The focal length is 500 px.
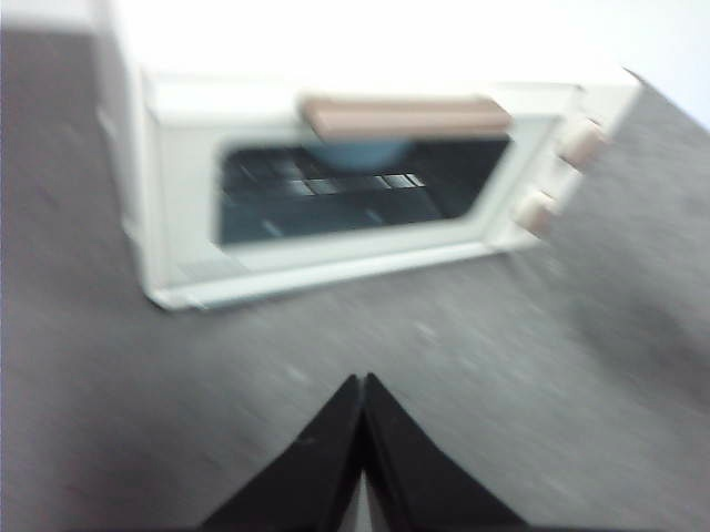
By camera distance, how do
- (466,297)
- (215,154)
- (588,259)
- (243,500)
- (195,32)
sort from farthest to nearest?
(588,259)
(466,297)
(215,154)
(195,32)
(243,500)

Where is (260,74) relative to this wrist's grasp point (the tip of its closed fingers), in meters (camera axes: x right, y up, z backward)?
(-0.053, 0.127, -0.133)

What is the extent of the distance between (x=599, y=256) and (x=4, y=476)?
0.58m

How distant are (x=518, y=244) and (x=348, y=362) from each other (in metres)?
0.22

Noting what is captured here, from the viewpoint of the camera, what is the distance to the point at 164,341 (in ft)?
1.23

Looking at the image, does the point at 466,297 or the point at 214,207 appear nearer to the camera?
the point at 214,207

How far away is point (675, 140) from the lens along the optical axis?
0.89 m

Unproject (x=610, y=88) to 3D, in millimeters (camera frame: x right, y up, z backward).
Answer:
(183, 132, -374)

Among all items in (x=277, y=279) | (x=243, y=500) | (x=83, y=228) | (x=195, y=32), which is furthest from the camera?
(x=83, y=228)

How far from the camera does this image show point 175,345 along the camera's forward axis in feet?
1.23

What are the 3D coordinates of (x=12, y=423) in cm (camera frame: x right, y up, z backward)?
(-21.6, -9.7, -31.0)

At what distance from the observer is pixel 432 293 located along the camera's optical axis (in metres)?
0.48

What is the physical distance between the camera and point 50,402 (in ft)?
1.06

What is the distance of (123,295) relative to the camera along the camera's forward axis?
39.1cm

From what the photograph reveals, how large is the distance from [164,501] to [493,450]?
0.23 metres

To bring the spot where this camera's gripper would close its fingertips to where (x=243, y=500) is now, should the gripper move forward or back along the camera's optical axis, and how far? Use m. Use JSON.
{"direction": "back", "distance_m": 0.049}

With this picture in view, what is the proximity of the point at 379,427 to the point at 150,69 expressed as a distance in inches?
8.29

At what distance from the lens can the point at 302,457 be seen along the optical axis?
0.275 feet

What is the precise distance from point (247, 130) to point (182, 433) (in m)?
0.20

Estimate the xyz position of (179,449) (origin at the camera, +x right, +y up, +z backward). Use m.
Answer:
(-0.119, -0.118, -0.326)

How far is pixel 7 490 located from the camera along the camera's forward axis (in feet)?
0.94

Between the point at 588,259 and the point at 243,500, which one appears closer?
the point at 243,500

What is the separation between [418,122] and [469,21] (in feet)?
0.46

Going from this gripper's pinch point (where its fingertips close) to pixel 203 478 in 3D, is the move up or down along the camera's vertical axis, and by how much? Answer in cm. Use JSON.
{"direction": "down", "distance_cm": 10.4}

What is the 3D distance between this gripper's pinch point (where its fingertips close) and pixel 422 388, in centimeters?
29.4

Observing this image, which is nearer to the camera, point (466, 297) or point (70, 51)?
point (466, 297)

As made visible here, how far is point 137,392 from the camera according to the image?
1.126ft
